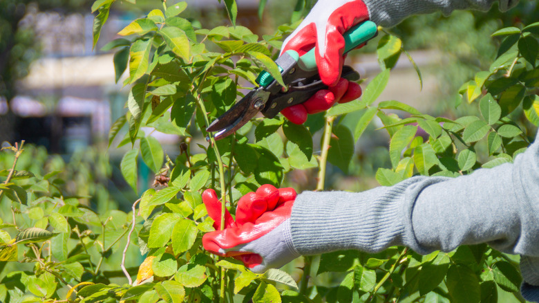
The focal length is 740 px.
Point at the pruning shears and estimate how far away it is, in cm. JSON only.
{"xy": [293, 80], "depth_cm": 79.5}
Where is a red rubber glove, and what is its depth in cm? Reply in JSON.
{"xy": [253, 228], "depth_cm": 71.3}
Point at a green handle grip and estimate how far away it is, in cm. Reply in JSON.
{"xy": [350, 43], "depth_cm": 82.6}
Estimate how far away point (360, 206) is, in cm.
68.9
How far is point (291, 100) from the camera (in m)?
0.79
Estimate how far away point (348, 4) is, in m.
0.83
